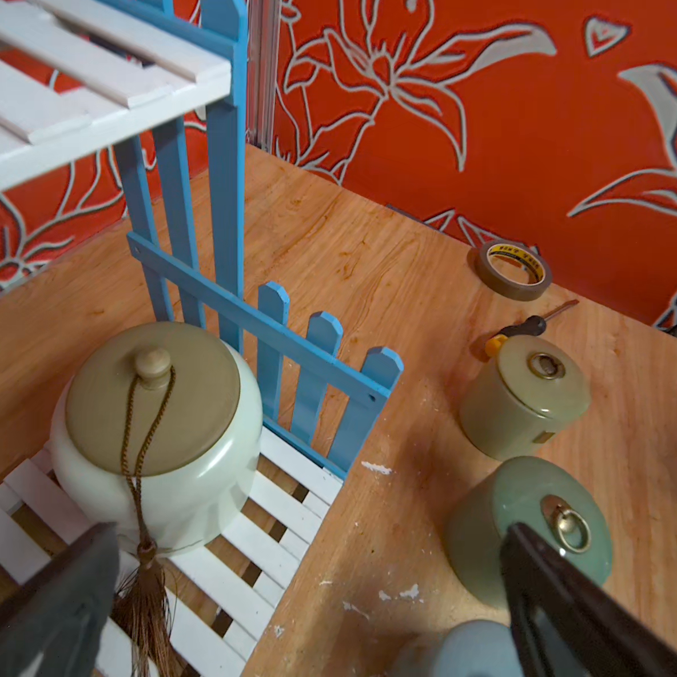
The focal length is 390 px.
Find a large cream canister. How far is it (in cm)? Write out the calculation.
Location: (526, 397)
Edge pixels: (469, 437), (569, 356)
Apparent size = √((569 − 469)² + (437 − 356)²) = 129 px
Physical size ≈ 11.0 cm
Distance from the camera = focal length × physical size ÷ apparent size = 390 × 11.0 ÷ 129 = 33.3 cm
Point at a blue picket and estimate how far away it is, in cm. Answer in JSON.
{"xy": [271, 292], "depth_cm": 23.6}
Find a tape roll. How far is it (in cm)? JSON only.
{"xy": [522, 292], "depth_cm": 50.9}
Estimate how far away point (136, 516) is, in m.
0.20
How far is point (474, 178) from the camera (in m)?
0.60
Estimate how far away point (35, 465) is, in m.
0.29
